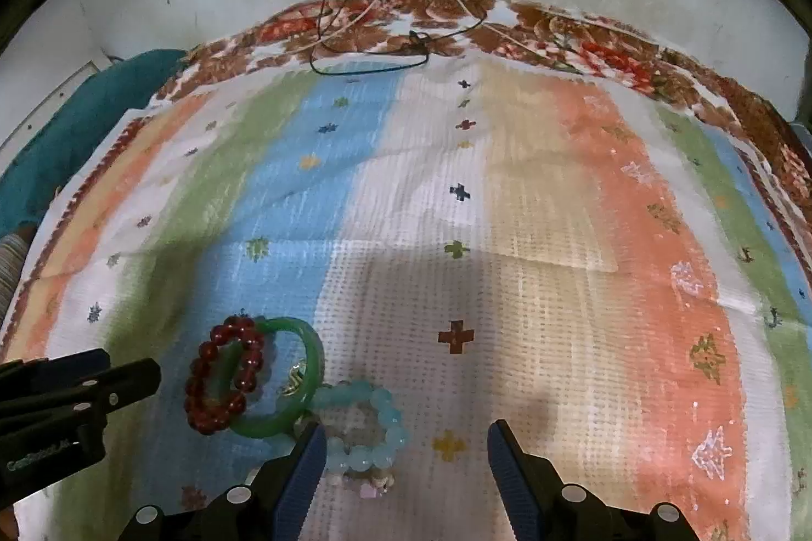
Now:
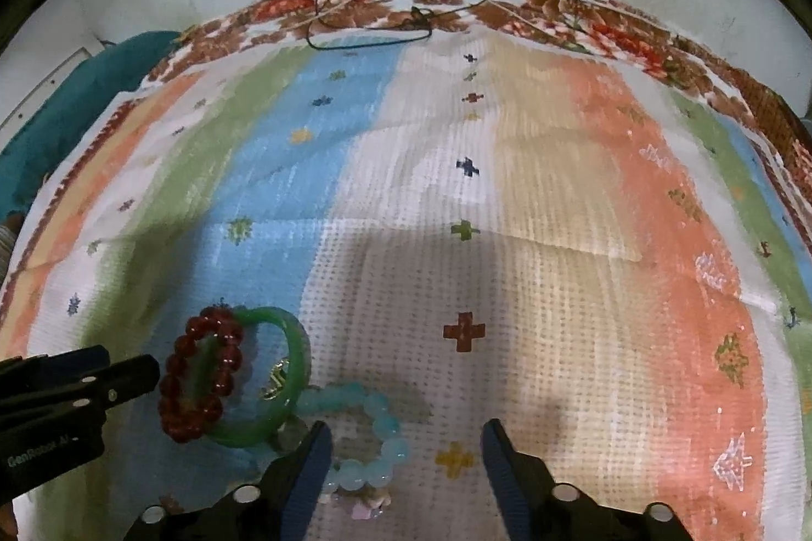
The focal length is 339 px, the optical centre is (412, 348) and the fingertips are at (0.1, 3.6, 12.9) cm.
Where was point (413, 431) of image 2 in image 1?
[412, 420]
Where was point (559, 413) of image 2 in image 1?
[540, 405]
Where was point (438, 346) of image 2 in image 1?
[434, 349]
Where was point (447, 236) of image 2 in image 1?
[441, 255]
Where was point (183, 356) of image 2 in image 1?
[207, 360]
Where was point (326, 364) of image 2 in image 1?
[337, 365]
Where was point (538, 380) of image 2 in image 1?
[520, 377]
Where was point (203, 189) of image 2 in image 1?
[220, 210]
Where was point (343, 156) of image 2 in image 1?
[349, 183]
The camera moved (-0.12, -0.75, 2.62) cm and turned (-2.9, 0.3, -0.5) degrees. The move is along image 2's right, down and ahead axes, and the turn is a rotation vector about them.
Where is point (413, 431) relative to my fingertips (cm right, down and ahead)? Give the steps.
Same point in image 1: (412, 420)
Lens distortion: small
Corrected for the turn = (412, 420) rotated by (2.9, -0.3, 0.5) degrees = (410, 402)
Disparity in y = 402 - 431 = -29 px
Pixels from centre = 402 - 348 = 54 px
Depth = (focal length * move down - pixels from centre * move ahead) / disparity = (339 * (-0.75) - 54 * 2.62) / (-29) = (-254.25 - 141.48) / (-29) = -395.73 / (-29) = 13.6 cm
Right of the camera = (x - centre x) * depth / focal length = (413 - 412) * 13.6 / 339 = 0.0 cm
Down from the camera = (y - centre y) * depth / focal length = (431 - 348) * 13.6 / 339 = 3.3 cm
Offset = (right, down, depth) - fingertips = (0.0, 3.3, 13.6) - (0.1, 3.6, 12.9) = (-0.1, -0.3, 0.7) cm
Would the fingertips close on that exact spot? maybe
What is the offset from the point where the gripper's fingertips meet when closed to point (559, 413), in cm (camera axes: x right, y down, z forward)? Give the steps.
Same point in image 1: (540, 405)
Lens distortion: small
Corrected for the turn = (540, 405) rotated by (2.9, -0.3, 0.5) degrees = (537, 388)
Disparity in y = 388 - 413 = -25 px
Pixels from centre = 388 - 348 = 40 px
Depth = (focal length * move down - pixels from centre * move ahead) / disparity = (339 * (-0.75) - 40 * 2.62) / (-25) = (-254.25 - 104.8) / (-25) = -359.05 / (-25) = 14.4 cm
Right of the camera ~ 6.8 cm
Down from the camera ~ 3.0 cm
Offset = (right, down, depth) - fingertips = (6.8, 3.0, 14.4) - (0.1, 3.6, 12.9) = (6.7, -0.6, 1.5) cm
Would the fingertips close on that exact spot? no
